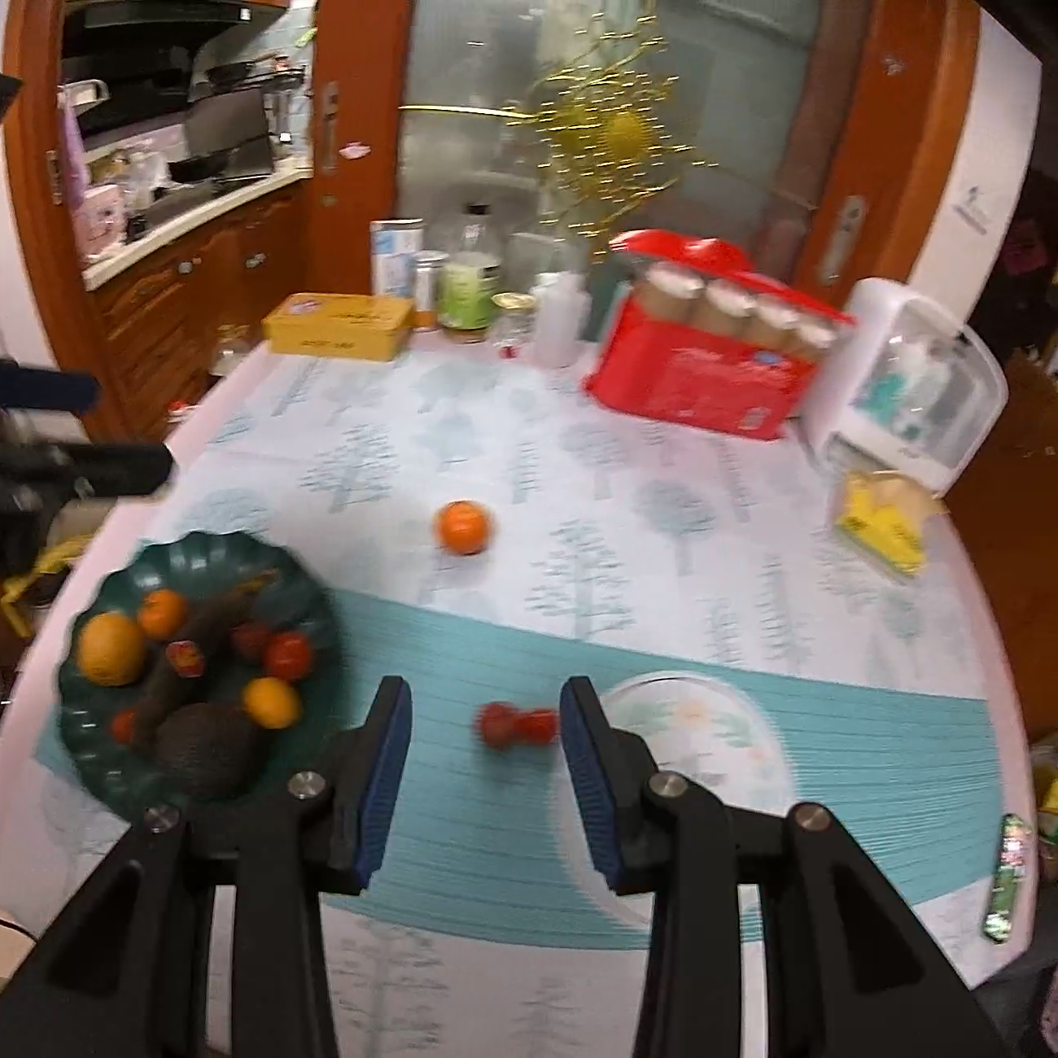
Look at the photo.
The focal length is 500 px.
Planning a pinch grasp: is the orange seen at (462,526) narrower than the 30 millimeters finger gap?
no

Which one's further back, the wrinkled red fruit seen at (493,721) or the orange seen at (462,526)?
the orange

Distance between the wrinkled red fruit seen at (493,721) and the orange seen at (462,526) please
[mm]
approximately 156 millimeters

